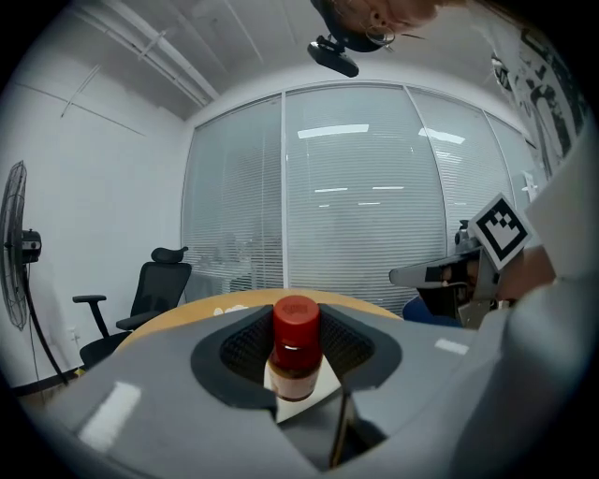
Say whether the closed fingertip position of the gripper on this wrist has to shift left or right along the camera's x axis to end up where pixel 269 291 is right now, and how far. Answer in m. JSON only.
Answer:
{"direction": "left", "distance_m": 0.191}

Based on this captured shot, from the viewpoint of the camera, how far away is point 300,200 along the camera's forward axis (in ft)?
3.015

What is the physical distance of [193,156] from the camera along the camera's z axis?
116.4 cm

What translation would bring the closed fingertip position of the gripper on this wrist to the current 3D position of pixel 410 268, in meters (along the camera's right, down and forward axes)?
(0.143, -0.014, 0.050)

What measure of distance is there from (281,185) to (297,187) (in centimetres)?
10.9

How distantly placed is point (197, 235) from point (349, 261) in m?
1.275

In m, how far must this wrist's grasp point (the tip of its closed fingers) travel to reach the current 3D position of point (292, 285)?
0.859

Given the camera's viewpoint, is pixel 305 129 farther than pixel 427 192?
Yes

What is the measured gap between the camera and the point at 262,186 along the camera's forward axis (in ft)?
3.224

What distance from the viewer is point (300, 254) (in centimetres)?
91.5

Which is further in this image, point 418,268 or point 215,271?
point 215,271

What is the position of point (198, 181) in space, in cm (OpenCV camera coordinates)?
(-94.4, -55.0, 112.7)

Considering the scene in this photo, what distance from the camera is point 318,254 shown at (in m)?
0.892

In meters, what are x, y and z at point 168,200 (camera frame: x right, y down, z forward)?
(-1.291, -0.381, 1.094)

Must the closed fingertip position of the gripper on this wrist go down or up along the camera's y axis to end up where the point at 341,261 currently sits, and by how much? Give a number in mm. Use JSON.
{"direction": "down", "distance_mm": 90}

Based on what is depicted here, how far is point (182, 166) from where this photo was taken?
1169 millimetres

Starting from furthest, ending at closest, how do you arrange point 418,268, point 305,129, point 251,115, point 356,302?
point 251,115 > point 305,129 > point 356,302 > point 418,268

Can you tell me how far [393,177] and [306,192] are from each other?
0.597 metres

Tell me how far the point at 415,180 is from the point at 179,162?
2.166 m

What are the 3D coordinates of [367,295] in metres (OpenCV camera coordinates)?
(0.442, 0.363, 0.819)

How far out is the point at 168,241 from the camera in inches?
42.96

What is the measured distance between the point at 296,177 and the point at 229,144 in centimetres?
75.1

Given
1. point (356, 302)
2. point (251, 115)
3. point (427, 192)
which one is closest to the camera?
point (356, 302)

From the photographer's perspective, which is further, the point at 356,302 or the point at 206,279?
the point at 206,279

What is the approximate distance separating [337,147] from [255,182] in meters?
0.650

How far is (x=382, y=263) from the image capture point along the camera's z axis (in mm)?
805

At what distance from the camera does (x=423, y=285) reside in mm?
141
